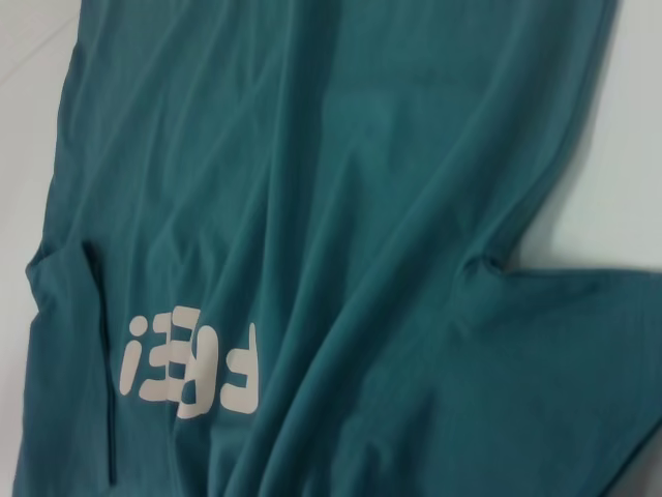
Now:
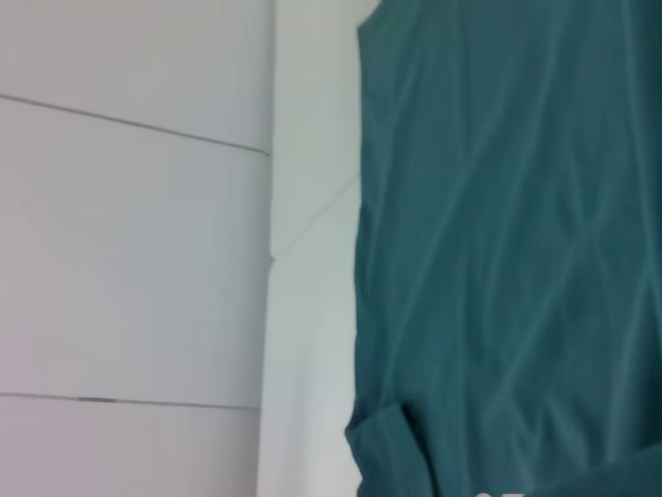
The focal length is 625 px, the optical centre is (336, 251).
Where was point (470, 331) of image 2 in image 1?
[151, 175]
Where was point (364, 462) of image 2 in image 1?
[42, 296]
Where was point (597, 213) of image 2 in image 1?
[258, 76]
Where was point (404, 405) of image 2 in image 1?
[86, 243]
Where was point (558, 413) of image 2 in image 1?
[203, 245]
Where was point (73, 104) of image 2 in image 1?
out of view
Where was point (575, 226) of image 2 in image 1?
[242, 85]
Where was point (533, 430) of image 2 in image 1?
[184, 259]
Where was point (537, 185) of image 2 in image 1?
[222, 45]
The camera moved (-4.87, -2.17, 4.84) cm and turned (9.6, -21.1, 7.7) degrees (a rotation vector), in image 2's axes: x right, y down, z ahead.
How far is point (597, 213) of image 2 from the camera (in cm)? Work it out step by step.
Match in image 1: (258, 76)
Lens distortion: small
With the camera's turn undone = (258, 76) rotated by (-9.6, 21.1, -7.7) degrees = (475, 180)
Parallax in x = 475 - 597 = -122 px
Pixels from centre = 475 - 336 = 139 px
Depth = (focal length · move right - pixels from centre · move ahead) / parallax = (625 · (-4.87) - 139 · 4.84) / (-122) = (-3043.75 - 672.76) / (-122) = -3716.51 / (-122) = 30.5 cm
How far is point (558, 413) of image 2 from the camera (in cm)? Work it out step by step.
Match in image 1: (203, 245)
Lens distortion: small
With the camera's turn undone = (203, 245) rotated by (-9.6, 21.1, -7.7) degrees = (443, 353)
Parallax in x = 443 - 558 = -115 px
Pixels from centre = 443 - 336 = 107 px
Depth = (focal length · move right - pixels from centre · move ahead) / parallax = (625 · (-4.87) - 107 · 4.84) / (-115) = (-3043.75 - 517.88) / (-115) = -3561.63 / (-115) = 31.0 cm
